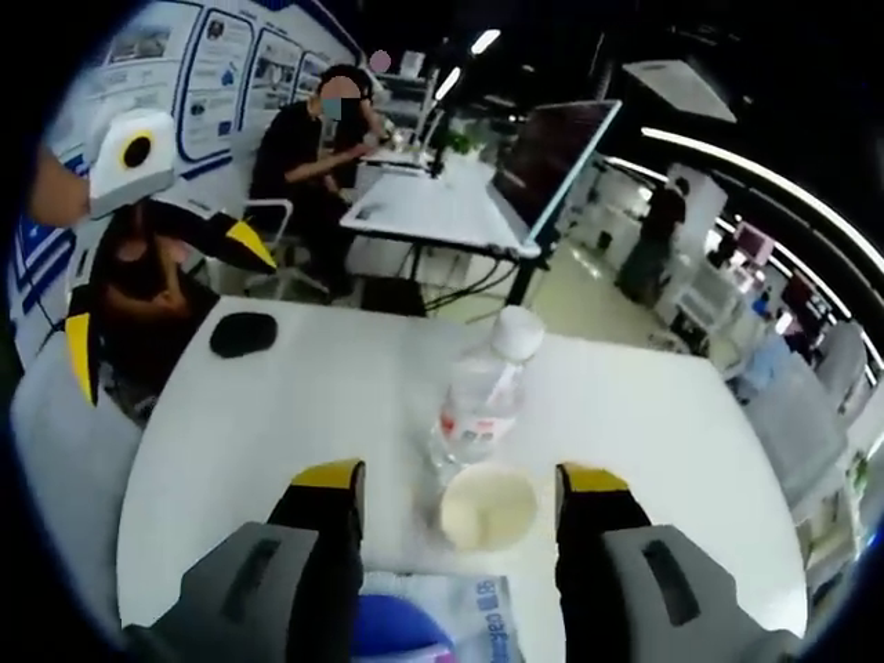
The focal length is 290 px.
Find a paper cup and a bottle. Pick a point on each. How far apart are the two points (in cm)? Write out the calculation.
Paper cup: at (489, 503), depth ≈ 19.7 cm
Bottle: at (484, 399), depth ≈ 19.2 cm
Difference across the image ≈ 8.6 cm
Depth difference = 19.7 - 19.2 = 0.5 cm
Total distance = √(difference across the image² + depth difference²) = √(8.6² + 0.5²) = 8.6 cm
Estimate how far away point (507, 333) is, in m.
0.170
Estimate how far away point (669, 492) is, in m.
0.287
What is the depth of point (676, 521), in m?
0.250
